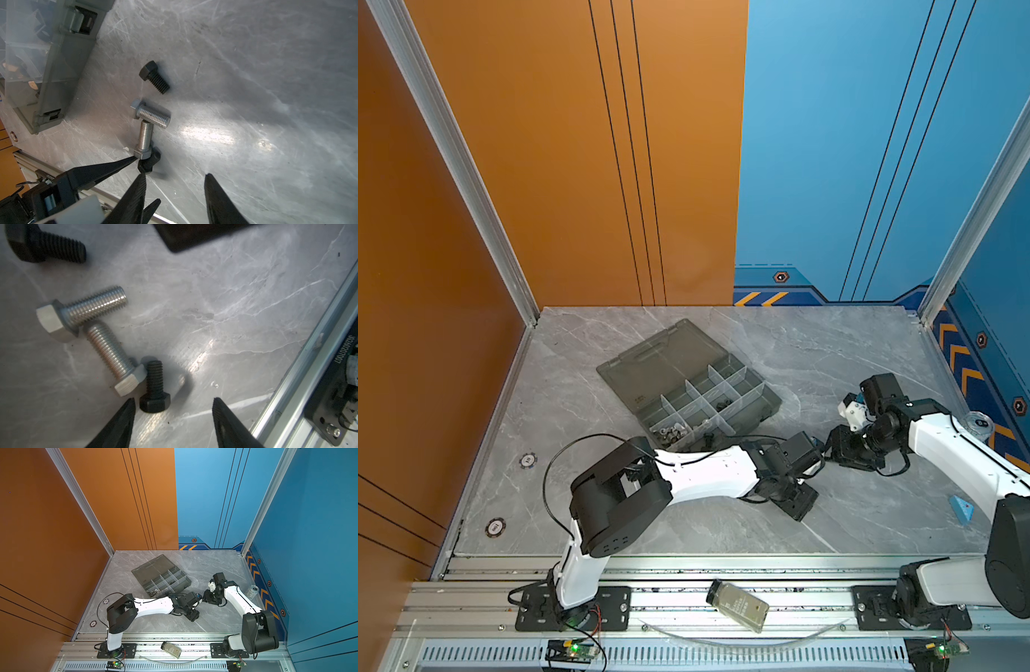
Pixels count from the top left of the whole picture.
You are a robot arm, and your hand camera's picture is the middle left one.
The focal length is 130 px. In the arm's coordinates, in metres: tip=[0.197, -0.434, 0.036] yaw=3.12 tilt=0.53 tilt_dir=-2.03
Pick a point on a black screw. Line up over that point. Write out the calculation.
Black screw: pixel (155, 392)
Where the gripper would land: (171, 402)
Gap right in the image ≈ -0.013 m
Gap up in the image ≈ 0.009 m
Image right, in the arm's axes = (cos(yaw), sin(yaw)) = (cos(3.12), sin(3.12)) = (-1.000, 0.022)
Image up, in the arm's axes = (-sin(yaw), cos(yaw)) = (-0.022, -1.000)
Move = gap right * image right + gap up * image up = -0.013 * (-1.000, 0.022) + 0.009 * (-0.022, -1.000) = (0.013, -0.009) m
Target = tip + move = (0.197, -0.434) + (0.013, -0.009) = (0.210, -0.443) m
Distance to move = sqrt(0.013^2 + (-0.009)^2) = 0.016 m
Already lined up (within 0.02 m)? 0.016 < 0.02, so yes
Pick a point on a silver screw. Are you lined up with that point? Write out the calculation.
Silver screw: pixel (114, 355)
Where the gripper would land: (171, 402)
Gap right in the image ≈ -0.042 m
Gap up in the image ≈ 0.036 m
Image right, in the arm's axes = (cos(yaw), sin(yaw)) = (cos(3.12), sin(3.12)) = (-1.000, 0.022)
Image up, in the arm's axes = (-sin(yaw), cos(yaw)) = (-0.022, -1.000)
Move = gap right * image right + gap up * image up = -0.042 * (-1.000, 0.022) + 0.036 * (-0.022, -1.000) = (0.041, -0.037) m
Target = tip + move = (0.197, -0.434) + (0.041, -0.037) = (0.238, -0.471) m
Distance to move = sqrt(0.041^2 + (-0.037)^2) = 0.055 m
Lined up (within 0.02 m)? 0.055 >= 0.02, so no
